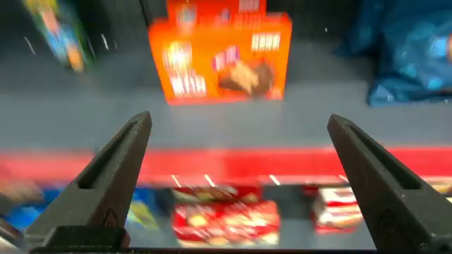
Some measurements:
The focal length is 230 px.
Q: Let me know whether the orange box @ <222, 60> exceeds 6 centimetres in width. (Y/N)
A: Y
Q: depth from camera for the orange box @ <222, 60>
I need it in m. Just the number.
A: 0.291
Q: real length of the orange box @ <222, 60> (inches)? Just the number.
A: 6.6
